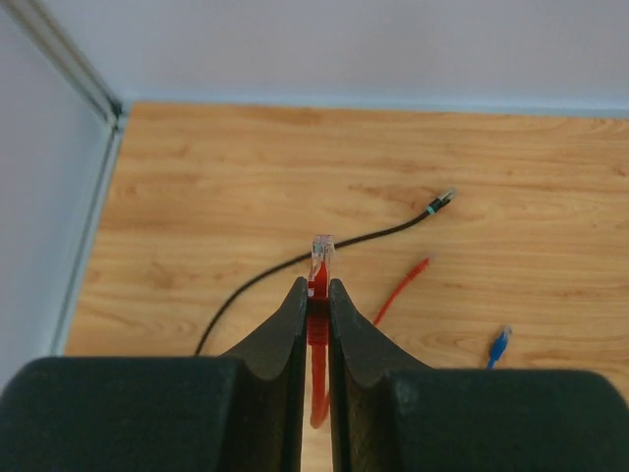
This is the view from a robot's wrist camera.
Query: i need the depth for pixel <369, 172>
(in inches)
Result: Pixel <369, 172> sits about 20.8 in away.
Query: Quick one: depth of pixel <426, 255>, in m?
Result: It's 0.486 m away.
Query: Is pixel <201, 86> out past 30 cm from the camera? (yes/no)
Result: yes
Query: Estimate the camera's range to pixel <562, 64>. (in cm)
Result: Close to 48.0 cm.
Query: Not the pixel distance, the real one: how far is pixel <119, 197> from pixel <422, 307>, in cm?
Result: It comes to 42.9 cm.
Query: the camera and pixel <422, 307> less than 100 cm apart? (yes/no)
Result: yes
